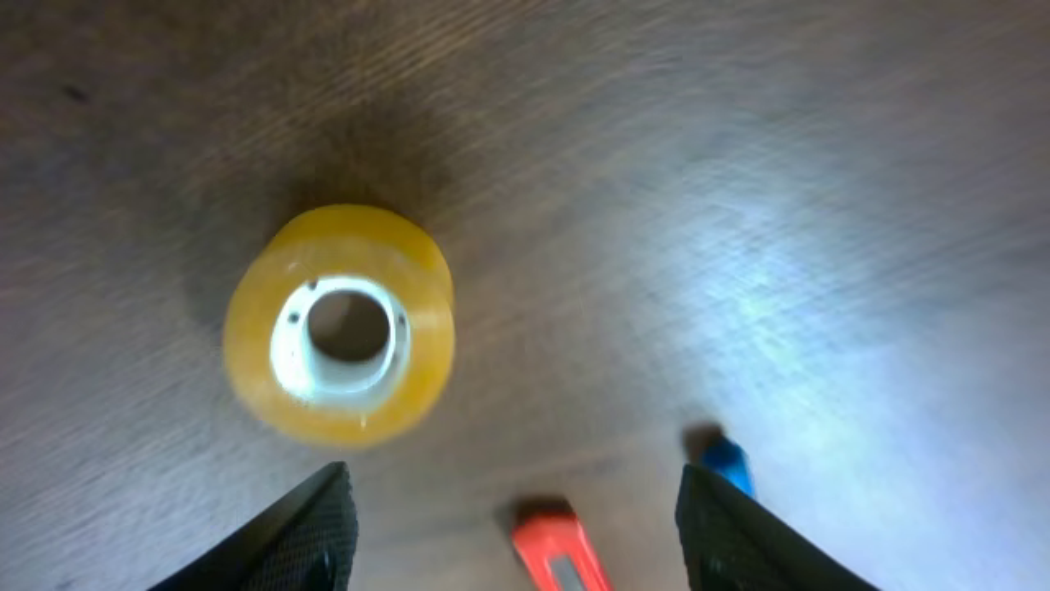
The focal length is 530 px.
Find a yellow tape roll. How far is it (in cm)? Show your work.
Pixel: (348, 248)
Opposite edges: (225, 325), (451, 325)
Apparent span = 451 − 225 = 226 px
Real span ≈ 4.9 cm
Distance = focal length × real span / apparent span = 530 × 4.9 / 226 = 11.5 cm
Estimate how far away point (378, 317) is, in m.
0.14
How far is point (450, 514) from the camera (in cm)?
17.7
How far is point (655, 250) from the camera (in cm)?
13.8
